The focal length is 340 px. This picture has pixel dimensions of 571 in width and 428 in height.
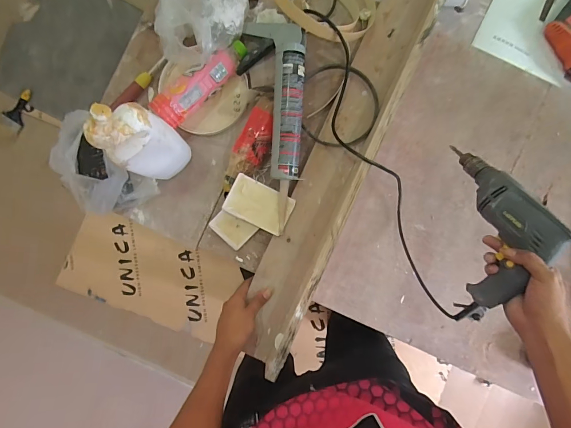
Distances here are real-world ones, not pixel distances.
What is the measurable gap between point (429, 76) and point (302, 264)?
45.8 cm

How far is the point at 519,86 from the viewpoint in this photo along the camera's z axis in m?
0.69

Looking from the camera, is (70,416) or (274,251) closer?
(274,251)

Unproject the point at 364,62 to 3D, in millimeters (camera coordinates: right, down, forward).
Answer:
(156, -301, 667)

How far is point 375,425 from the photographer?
34.8 cm

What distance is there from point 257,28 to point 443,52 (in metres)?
0.38

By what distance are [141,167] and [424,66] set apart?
0.58m

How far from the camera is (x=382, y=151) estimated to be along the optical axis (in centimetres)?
68.0

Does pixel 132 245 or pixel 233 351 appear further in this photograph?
pixel 132 245

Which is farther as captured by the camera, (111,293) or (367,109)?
(111,293)

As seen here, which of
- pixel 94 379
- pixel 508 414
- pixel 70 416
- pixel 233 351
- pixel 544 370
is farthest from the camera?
pixel 508 414

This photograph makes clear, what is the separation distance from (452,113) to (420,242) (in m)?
0.27

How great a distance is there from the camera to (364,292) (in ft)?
2.21

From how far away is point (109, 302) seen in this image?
4.684ft

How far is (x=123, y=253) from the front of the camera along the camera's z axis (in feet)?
4.71

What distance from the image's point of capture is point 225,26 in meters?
0.59

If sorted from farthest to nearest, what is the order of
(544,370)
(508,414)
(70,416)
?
(508,414) → (70,416) → (544,370)

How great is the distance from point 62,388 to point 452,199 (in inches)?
38.35

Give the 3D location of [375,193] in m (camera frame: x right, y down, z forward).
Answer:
(0.178, -0.041, 0.667)

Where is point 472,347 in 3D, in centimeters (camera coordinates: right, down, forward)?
(37.7, 26.9, 67.9)

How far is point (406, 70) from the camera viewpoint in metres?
0.60

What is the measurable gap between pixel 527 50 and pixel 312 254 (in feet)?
2.50

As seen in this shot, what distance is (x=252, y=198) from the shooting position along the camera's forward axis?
0.64 meters
